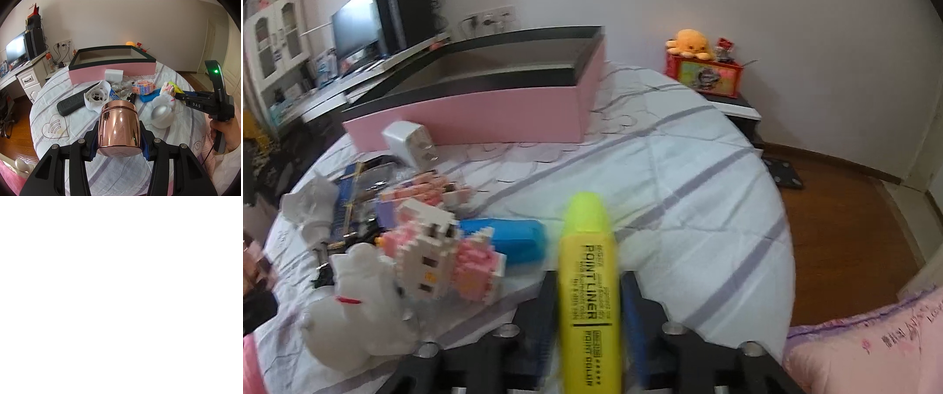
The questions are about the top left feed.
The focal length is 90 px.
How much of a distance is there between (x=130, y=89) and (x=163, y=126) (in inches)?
4.73

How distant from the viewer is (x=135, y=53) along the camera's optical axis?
16.01 inches

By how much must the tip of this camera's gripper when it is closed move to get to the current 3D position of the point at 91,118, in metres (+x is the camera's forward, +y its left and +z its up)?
(0.039, 0.050, -0.002)

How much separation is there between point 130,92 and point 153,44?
1.585 m

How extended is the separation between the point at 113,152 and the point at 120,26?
145.2cm

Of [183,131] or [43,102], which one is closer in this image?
[183,131]

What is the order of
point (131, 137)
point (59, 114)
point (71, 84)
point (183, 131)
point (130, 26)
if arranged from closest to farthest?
point (131, 137) < point (183, 131) < point (59, 114) < point (71, 84) < point (130, 26)

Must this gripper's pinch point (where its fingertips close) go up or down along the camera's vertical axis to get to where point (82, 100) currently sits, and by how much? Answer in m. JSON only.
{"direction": "up", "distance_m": 0.031}

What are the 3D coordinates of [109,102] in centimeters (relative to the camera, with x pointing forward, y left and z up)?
(10.5, 0.9, -0.4)

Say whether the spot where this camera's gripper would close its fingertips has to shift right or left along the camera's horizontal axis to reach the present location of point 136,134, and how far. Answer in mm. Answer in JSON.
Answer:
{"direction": "right", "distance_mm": 17}

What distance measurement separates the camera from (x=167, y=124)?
0.139 metres

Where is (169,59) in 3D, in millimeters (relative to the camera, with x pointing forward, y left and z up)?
(1638, -1113, 859)

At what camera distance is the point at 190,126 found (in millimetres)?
146

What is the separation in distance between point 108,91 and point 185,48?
2409mm

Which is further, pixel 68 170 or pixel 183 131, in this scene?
pixel 183 131

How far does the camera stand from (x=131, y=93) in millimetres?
211

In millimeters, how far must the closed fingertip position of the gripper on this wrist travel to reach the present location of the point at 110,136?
55

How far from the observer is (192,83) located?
5.631ft

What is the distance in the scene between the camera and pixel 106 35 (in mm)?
1081

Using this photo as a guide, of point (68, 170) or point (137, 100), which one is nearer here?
point (68, 170)

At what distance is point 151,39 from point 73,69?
1561 millimetres

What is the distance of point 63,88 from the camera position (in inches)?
9.28

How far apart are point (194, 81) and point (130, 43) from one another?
2026mm

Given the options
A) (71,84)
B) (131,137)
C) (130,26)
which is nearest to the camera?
(131,137)

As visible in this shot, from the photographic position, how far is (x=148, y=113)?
7.19 inches

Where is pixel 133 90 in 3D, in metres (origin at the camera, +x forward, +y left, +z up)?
(0.214, -0.036, 0.020)

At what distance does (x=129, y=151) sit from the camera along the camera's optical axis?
0.076m
